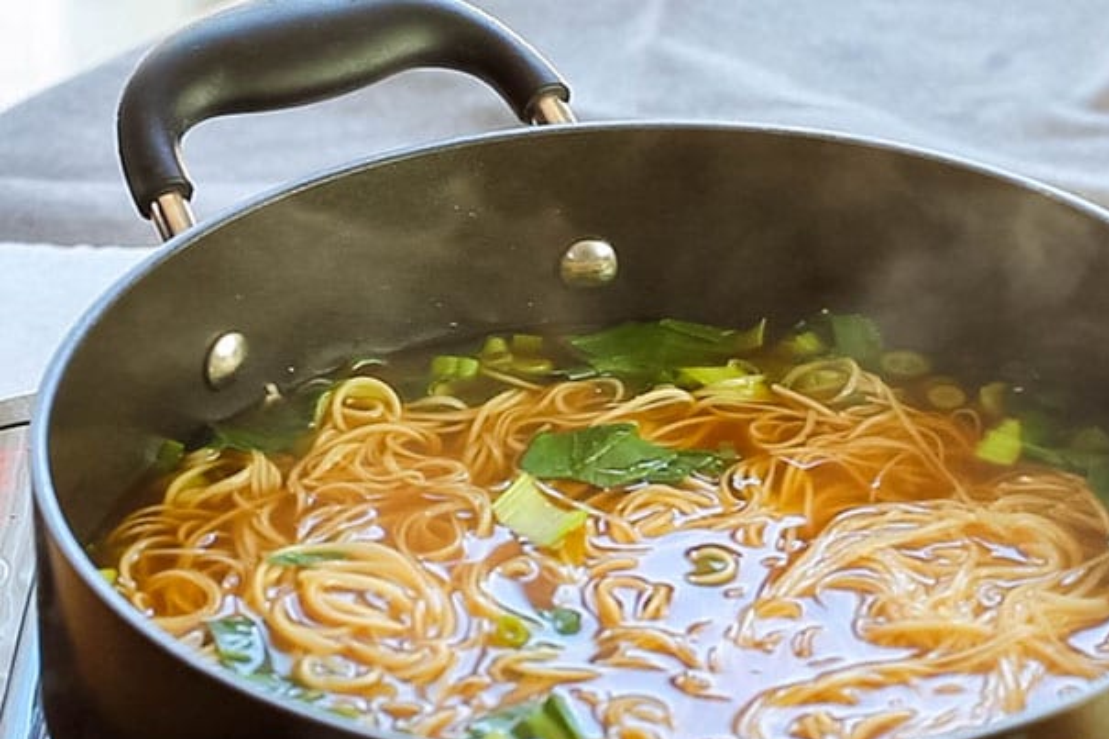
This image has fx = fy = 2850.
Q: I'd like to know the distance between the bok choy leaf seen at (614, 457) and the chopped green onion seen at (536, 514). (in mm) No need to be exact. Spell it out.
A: twenty-nine millimetres
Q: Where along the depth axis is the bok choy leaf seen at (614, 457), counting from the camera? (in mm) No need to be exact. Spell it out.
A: six hundred thirty millimetres
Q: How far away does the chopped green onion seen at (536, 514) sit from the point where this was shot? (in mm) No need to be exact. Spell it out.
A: six hundred ten millimetres
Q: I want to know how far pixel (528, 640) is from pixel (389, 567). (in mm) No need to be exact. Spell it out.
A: forty-one millimetres
